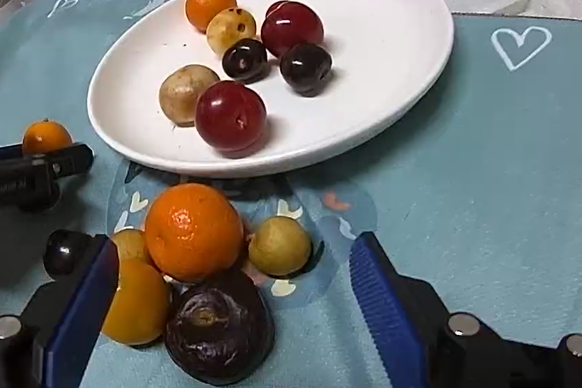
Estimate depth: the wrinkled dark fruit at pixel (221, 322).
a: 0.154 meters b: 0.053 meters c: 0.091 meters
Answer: a: 0.154 meters
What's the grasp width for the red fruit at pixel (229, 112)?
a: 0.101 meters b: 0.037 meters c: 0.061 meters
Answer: b: 0.037 meters
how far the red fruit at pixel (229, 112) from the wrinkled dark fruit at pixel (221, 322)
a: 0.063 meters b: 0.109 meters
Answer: b: 0.109 meters
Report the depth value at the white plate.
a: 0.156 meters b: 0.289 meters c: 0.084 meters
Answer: b: 0.289 meters
